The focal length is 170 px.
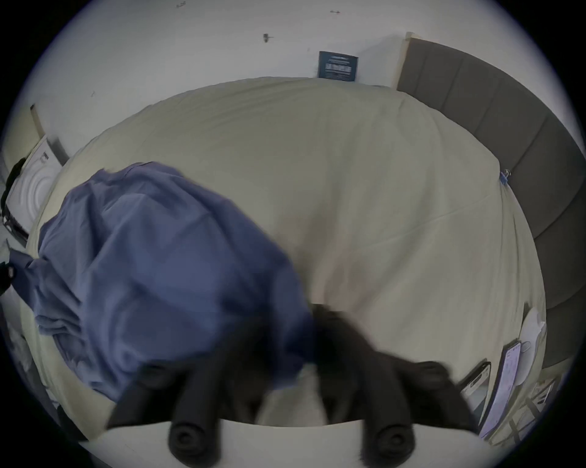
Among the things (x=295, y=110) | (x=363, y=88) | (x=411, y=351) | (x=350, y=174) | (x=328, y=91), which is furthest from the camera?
(x=363, y=88)

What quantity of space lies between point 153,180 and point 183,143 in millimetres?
78

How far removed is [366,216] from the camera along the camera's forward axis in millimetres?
137

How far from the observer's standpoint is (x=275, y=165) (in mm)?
166

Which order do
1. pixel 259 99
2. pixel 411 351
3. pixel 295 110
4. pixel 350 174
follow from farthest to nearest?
1. pixel 259 99
2. pixel 295 110
3. pixel 350 174
4. pixel 411 351

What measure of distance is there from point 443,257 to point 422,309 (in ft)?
0.184

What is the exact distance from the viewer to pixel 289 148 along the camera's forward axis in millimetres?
181

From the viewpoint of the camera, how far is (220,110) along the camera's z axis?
0.861 feet

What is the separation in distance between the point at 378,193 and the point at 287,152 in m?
0.105

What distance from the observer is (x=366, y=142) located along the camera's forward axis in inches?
7.64

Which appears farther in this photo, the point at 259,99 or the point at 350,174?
the point at 259,99

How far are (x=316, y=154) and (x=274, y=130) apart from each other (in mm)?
76

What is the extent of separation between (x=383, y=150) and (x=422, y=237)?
125 mm

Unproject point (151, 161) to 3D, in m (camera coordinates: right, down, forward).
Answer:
(-0.209, -0.108, 0.184)

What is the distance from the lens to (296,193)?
14.7 centimetres

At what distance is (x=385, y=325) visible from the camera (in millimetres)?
97

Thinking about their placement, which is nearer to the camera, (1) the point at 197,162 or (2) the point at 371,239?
(2) the point at 371,239

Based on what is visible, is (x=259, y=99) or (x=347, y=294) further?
(x=259, y=99)

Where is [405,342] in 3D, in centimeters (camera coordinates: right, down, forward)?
(7.9, 7.6, 8.9)

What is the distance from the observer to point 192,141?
0.657ft

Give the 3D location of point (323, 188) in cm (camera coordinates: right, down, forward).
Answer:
(2.8, -4.2, 15.1)

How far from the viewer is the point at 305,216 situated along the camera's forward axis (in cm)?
13.6

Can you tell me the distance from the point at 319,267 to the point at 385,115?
1.109ft
